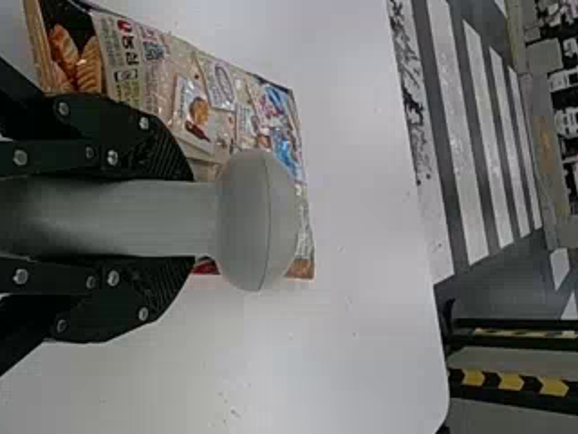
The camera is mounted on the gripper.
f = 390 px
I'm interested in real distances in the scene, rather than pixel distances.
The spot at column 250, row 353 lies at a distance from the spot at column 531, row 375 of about seven feet.
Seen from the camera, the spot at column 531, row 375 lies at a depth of six feet.
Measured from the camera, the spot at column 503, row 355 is seven feet away.
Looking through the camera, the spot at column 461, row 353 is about seven feet away.
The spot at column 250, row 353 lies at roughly one foot from the camera.
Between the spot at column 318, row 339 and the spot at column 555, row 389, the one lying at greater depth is the spot at column 555, row 389.
